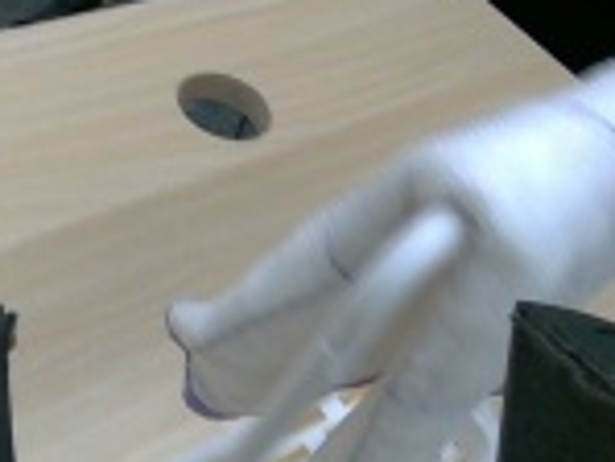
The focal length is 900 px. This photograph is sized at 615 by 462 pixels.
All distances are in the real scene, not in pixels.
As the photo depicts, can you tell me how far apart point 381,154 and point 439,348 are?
32.2 centimetres

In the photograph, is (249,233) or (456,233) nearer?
(456,233)

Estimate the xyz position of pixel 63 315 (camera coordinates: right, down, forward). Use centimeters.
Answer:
(-9.4, 3.2, 33.4)

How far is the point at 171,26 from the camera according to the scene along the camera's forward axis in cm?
48.1

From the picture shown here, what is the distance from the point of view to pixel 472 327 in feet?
0.515

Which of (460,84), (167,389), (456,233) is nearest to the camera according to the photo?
(456,233)

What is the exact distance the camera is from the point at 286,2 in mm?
539

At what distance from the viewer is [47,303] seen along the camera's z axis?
0.335 m

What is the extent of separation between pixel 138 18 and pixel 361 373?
35.7cm

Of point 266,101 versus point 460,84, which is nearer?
point 266,101

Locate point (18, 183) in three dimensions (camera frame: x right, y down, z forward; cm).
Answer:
(-12.2, -2.0, 36.9)

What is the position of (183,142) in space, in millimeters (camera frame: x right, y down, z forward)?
(-59, -42, 425)

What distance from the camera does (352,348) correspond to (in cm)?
15.8

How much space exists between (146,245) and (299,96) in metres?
0.147

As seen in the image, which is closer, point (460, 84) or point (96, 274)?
point (96, 274)

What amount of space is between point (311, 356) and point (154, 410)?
17.6cm

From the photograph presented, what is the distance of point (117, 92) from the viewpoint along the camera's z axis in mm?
431

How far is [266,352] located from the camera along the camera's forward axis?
18.3cm

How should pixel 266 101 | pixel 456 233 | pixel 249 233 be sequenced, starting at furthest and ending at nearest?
pixel 266 101
pixel 249 233
pixel 456 233

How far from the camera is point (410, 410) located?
0.166 metres

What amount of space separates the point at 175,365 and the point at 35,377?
2.16 inches

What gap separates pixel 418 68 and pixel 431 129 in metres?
0.055

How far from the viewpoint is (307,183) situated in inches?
17.28
